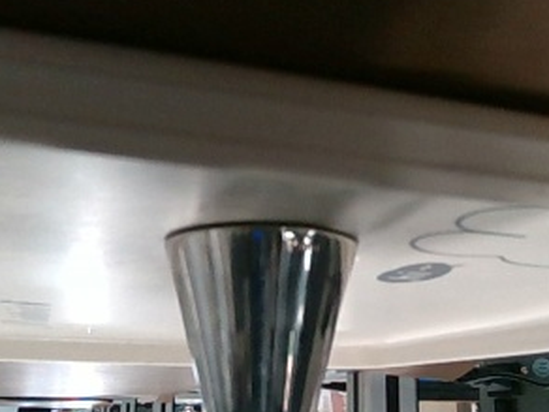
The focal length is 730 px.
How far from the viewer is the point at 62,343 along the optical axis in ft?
1.137

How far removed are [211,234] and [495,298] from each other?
0.408 feet

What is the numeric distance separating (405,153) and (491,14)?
0.018 m

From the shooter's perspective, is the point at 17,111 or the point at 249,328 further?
the point at 249,328

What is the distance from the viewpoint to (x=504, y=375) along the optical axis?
1.711 ft

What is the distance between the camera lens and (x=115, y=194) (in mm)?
116

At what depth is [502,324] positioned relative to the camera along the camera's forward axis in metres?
0.275

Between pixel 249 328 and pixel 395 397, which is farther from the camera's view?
pixel 395 397

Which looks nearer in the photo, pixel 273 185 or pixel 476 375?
pixel 273 185

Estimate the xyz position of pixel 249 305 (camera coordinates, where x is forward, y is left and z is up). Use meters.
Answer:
(0.134, 0.005, -0.018)

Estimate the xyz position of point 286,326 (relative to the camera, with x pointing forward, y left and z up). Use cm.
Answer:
(13.5, -0.2, -2.2)

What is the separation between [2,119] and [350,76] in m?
0.039

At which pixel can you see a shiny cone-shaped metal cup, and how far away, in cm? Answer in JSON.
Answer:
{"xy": [260, 320], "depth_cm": 13.4}

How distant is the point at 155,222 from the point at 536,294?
0.134 metres

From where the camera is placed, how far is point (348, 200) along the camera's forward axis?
120mm

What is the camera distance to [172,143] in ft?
0.251

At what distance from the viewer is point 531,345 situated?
0.877ft

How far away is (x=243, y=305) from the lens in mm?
134
